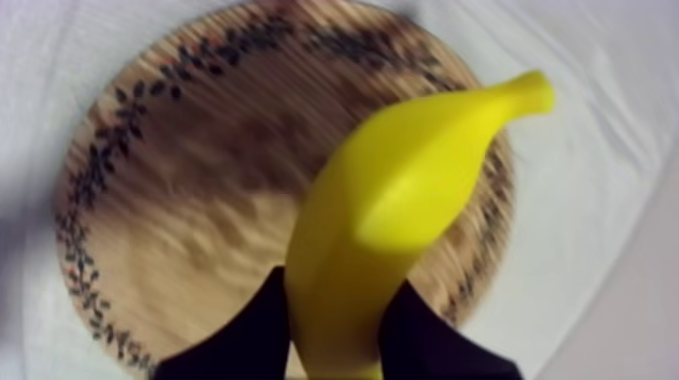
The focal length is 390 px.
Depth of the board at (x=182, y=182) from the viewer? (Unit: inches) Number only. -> 7.7
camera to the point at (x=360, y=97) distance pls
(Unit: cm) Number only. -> 20.7
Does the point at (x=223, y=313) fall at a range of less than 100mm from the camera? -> no
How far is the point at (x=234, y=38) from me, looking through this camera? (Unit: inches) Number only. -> 6.8
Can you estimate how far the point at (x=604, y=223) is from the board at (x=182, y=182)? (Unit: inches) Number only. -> 14.4
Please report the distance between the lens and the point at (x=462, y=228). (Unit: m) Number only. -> 0.260
